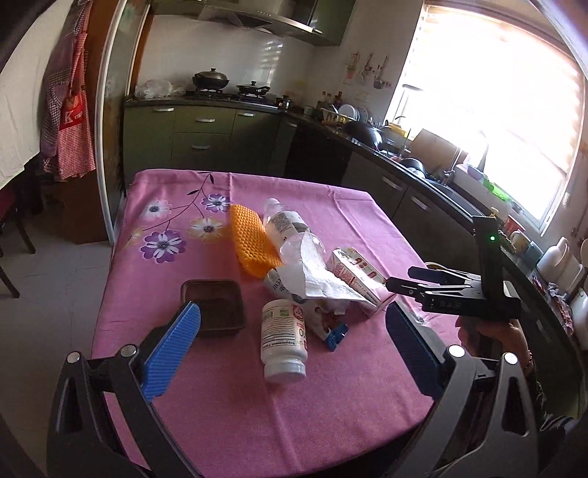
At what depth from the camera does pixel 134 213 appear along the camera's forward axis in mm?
347

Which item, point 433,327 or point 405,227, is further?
point 405,227

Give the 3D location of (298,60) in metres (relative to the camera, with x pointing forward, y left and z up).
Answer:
(1.811, -0.065, 1.883)

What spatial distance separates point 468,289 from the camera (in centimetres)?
18.9

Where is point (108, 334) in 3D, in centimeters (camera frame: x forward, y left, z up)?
(17.0, 20.0, -10.2)

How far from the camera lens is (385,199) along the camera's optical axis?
1012 millimetres

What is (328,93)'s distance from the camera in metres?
1.782

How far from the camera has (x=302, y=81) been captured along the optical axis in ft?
6.548

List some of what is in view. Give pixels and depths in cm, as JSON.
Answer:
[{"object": "white pill bottle", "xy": [283, 340], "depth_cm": 19.6}, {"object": "brown tray", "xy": [215, 303], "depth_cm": 25.4}, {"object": "pink tabletop", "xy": [353, 386], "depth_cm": 21.1}]

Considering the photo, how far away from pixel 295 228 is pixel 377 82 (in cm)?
183.3

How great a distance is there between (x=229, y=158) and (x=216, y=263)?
1.616 meters

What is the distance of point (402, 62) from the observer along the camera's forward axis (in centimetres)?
118.4

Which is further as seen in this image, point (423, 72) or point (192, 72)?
point (192, 72)

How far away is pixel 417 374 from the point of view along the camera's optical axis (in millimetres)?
69

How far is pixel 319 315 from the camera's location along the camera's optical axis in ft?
0.850

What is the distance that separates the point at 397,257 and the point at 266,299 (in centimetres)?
31.2

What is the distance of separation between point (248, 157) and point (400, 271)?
5.474 feet
